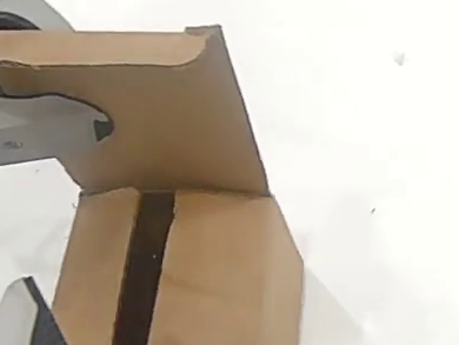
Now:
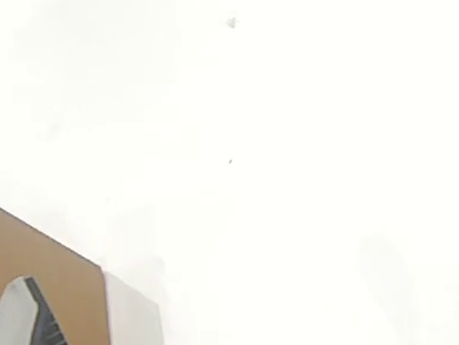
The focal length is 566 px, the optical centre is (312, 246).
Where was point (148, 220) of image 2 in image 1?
hidden
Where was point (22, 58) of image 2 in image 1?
[160, 23]
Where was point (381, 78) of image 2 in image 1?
out of view
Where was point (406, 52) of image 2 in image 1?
out of view
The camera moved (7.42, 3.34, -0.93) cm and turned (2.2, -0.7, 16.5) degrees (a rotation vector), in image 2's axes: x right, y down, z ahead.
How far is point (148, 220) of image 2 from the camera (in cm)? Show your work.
Same point in image 1: hidden, so can't triangulate
Estimated depth ~ 31.0 cm
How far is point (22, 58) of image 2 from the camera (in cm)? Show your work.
Same point in image 1: (160, 23)
Lens distortion: too large to triangulate
Estimated depth ~ 39.8 cm
